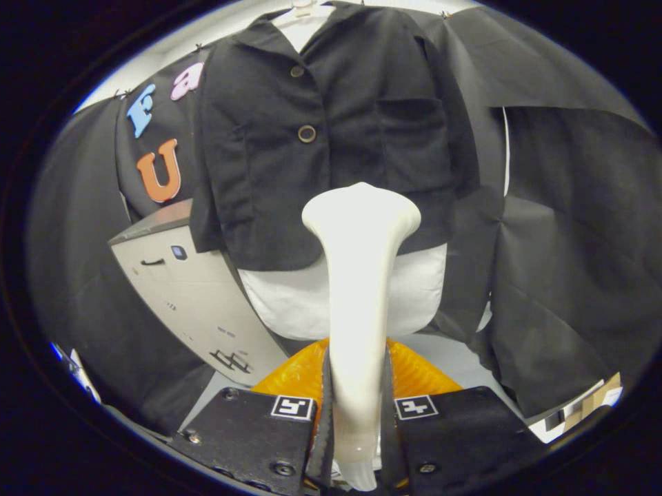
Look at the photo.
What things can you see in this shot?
A black jacket over a white garment, three colored letters, a grey cabinet, dark drapes, a white handheld tool and the gripper jaws.
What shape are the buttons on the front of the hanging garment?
Round
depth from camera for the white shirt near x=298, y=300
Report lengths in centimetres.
36.4cm.
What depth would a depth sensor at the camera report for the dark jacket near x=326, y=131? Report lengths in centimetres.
24.2cm.
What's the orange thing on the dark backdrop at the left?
A letter U
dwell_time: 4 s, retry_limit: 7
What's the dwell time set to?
4 s
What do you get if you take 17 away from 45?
Taking 17 away from 45 leaves 28.
